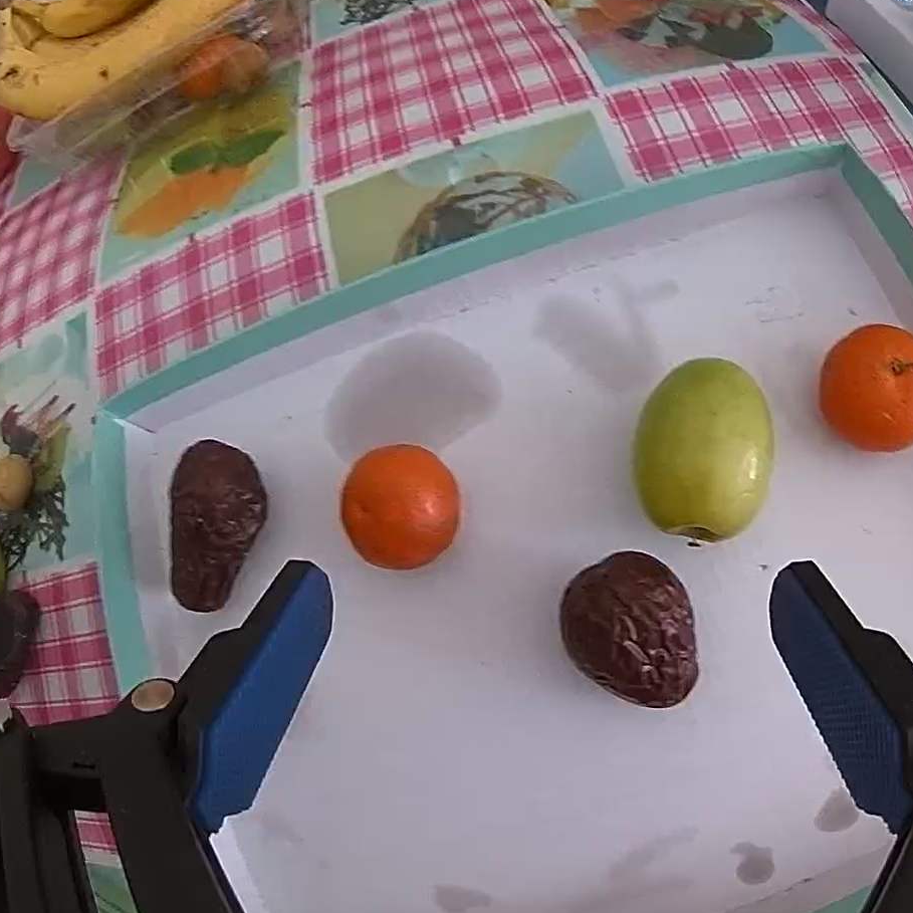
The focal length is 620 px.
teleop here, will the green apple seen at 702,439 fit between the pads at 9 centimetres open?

Yep.

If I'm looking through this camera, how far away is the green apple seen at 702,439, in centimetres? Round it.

15

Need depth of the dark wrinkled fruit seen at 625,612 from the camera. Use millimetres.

146

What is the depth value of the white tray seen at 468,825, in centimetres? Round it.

15

